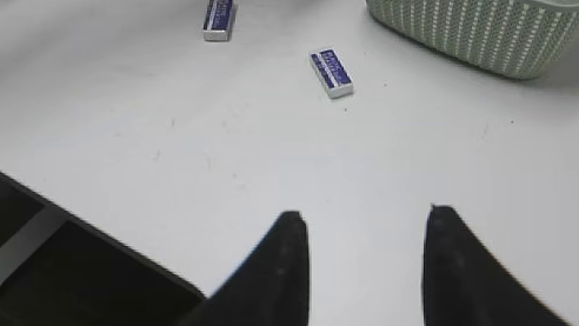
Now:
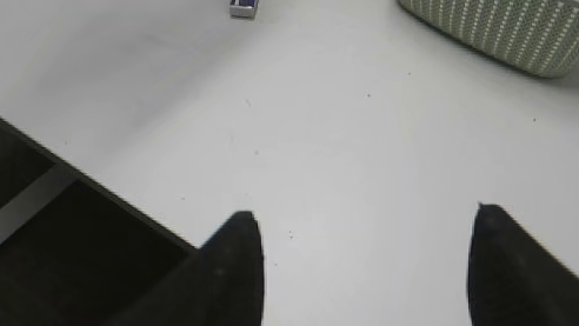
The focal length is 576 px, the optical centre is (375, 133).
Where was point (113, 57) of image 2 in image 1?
[89, 89]
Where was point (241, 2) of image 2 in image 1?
[214, 26]
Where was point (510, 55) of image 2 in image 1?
[484, 60]
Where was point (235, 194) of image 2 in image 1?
[215, 218]
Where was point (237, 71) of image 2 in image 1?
[212, 95]
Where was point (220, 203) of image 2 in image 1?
[200, 228]
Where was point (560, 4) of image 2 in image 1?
[526, 6]
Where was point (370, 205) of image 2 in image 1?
[350, 219]
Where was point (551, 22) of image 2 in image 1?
[519, 25]
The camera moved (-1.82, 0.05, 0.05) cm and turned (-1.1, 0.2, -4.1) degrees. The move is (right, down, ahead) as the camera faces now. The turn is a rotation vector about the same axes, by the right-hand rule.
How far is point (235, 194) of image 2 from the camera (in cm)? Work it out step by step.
In image 1: (215, 218)
Lens distortion: small
Without the rotation = (215, 218) rotated by (1.1, -0.2, 4.1) degrees = (208, 195)
Shift in x = 208 − 235 = -27 px
Pixels from centre = 208 − 375 = -167 px
Depth = (focal length × move right − pixels from centre × move ahead) ÷ shift = (576 × (-1.82) − (-167) × 0.05) ÷ (-27) = (-1048.32 − (-8.35)) ÷ (-27) = -1039.97 ÷ (-27) = 38.5 cm
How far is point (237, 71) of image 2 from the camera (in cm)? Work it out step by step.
In image 1: (212, 95)
Lens distortion: small
Without the rotation = (212, 95) rotated by (1.1, -0.2, 4.1) degrees = (213, 72)
Shift in x = 213 − 237 = -24 px
Pixels from centre = 213 − 375 = -162 px
Depth = (focal length × move right − pixels from centre × move ahead) ÷ shift = (576 × (-1.82) − (-162) × 0.05) ÷ (-24) = (-1048.32 − (-8.1)) ÷ (-24) = -1040.22 ÷ (-24) = 43.3 cm
